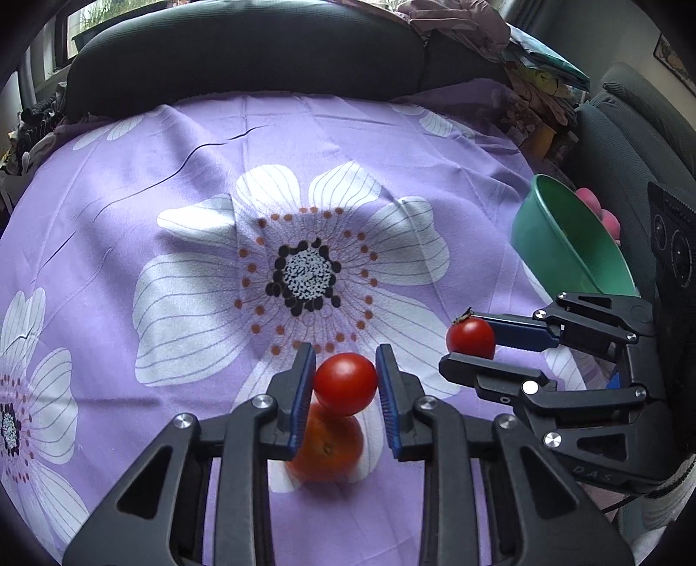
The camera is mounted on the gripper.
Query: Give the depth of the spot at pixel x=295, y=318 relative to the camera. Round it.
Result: Around 16 cm.
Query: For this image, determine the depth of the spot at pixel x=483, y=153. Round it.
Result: The depth is 35 cm.
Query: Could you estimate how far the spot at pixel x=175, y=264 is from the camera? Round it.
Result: Around 14 cm.
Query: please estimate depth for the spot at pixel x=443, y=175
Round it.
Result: Looks like 30 cm.
